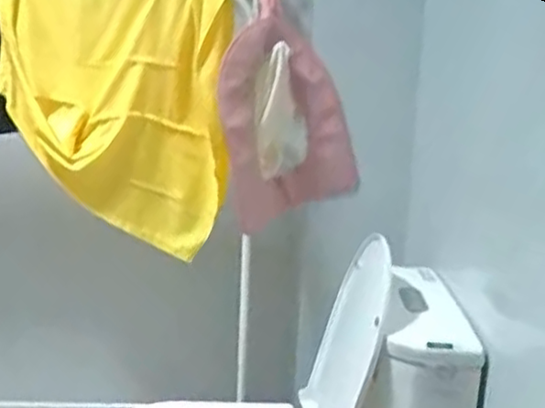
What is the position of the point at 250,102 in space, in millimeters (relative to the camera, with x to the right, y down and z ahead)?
(-46, -211, 1450)

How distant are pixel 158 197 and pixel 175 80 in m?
0.28

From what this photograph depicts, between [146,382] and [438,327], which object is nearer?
[438,327]

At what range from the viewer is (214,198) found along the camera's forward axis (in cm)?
154.2

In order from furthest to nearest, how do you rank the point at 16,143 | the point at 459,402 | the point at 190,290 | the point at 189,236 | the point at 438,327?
the point at 16,143 → the point at 190,290 → the point at 189,236 → the point at 438,327 → the point at 459,402

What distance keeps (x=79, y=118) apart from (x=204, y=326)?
0.64 m

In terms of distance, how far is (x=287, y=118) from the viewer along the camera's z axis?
143.8cm

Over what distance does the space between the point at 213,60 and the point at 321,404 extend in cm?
76.8

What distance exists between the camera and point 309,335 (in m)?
1.56

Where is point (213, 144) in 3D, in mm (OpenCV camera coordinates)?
(-123, -126, 1460)

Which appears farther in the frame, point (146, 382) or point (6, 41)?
point (146, 382)

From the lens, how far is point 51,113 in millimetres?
1447

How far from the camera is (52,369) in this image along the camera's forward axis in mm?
2118

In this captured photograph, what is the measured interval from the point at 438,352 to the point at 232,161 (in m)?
0.65

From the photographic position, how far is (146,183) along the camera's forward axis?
5.093ft

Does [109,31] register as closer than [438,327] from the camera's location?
No

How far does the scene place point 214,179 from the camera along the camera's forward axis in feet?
4.97

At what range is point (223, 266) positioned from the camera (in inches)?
67.09

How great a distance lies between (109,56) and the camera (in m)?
1.43

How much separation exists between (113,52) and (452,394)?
921mm

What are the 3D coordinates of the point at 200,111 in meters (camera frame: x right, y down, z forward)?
(-0.150, -0.193, 1.446)

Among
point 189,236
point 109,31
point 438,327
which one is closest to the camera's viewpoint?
point 438,327

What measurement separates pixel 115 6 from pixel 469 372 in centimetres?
96.3
